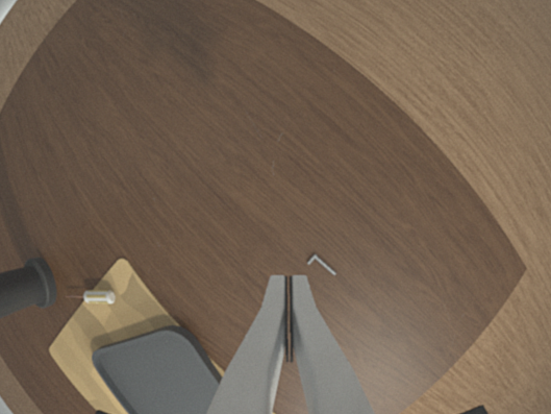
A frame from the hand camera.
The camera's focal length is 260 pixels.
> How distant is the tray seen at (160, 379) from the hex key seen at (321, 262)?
11.6 in
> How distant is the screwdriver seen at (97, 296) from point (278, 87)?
14.6 in
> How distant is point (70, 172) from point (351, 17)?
54.3 in
